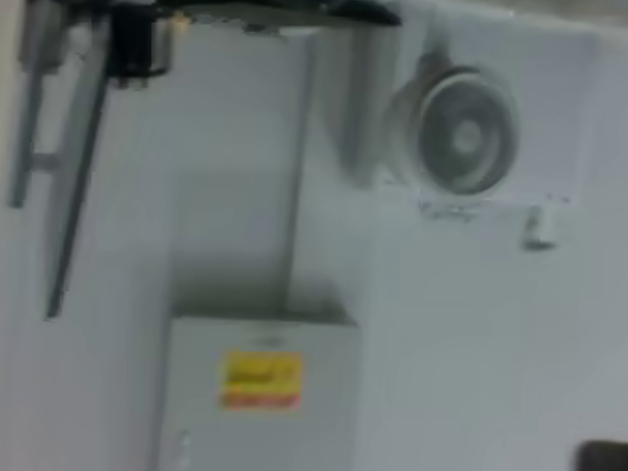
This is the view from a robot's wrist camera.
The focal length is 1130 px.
[request] How far back from the lens is point 513,399, in centimeters?
[reply] 333
[request] In this picture, how far from the camera is point 464,139, in centimeters?
[reply] 255
[request] In three-dimensional space, how far apart are point 542,359 and point 615,359, in centimeters?
[reply] 22
[request] What depth does the camera see point 428,309 at, in centimeters?
[reply] 325
[request] Compute the depth of point 615,359 in camera coordinates. Report lengths in centimeters.
[reply] 335
[request] What's the distance between point 464,139 and point 453,217, in centimeters?
[reply] 68
